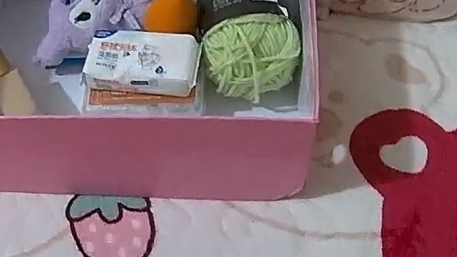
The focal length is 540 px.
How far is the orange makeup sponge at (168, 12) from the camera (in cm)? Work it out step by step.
True size ~ 3.9 cm
Opposite edges: (145, 12), (197, 12)
Size in the image = 197 - 145 = 52 px
Depth = focal length * true size / size in the image = 540 * 3.9 / 52 = 40.5 cm
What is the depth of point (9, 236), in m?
0.389
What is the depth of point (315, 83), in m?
0.298
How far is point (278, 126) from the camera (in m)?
0.294
